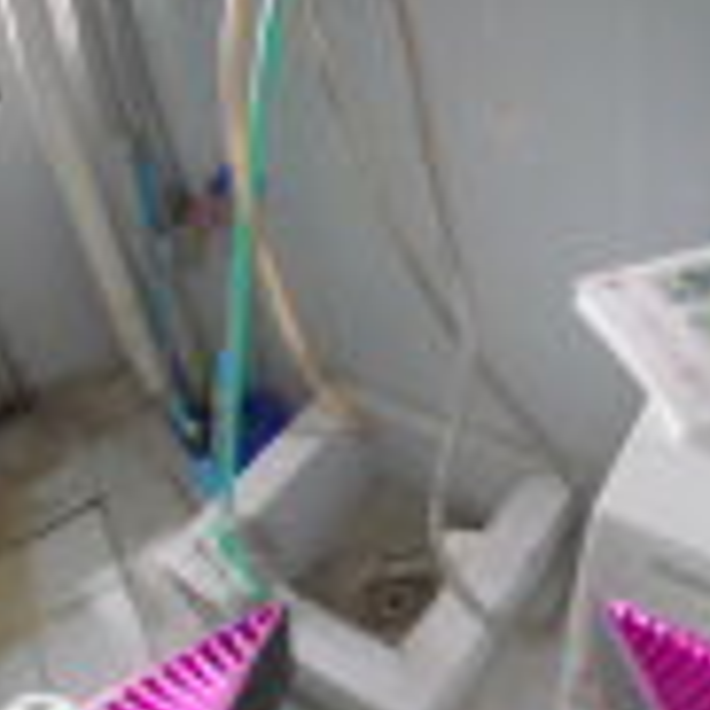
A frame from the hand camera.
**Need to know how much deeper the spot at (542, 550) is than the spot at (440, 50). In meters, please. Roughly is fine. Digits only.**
0.20

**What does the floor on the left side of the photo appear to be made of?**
The floor appears to be made of ceramic tiles.

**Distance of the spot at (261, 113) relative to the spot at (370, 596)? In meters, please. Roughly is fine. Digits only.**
0.96

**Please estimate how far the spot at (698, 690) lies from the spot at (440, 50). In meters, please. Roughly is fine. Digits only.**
0.96

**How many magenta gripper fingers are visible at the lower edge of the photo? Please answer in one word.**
Two

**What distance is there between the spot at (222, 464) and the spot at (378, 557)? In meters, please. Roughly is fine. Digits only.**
0.47

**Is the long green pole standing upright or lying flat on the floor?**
The long green pole is standing upright.

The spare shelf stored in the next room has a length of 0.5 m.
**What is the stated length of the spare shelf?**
0.5 m

